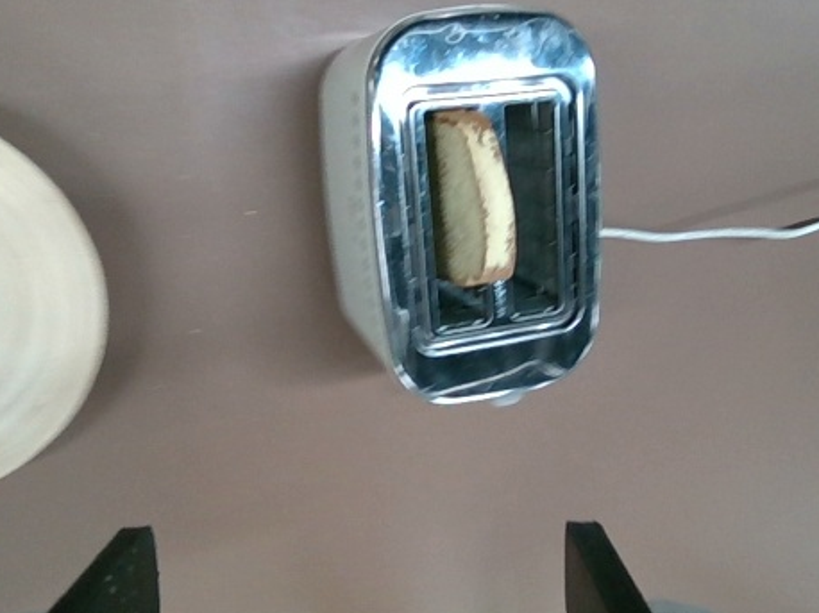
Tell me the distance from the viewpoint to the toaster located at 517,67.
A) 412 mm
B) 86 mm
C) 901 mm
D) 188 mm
A)
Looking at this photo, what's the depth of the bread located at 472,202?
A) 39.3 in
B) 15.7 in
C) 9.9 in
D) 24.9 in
B)
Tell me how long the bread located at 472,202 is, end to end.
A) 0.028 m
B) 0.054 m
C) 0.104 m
C)
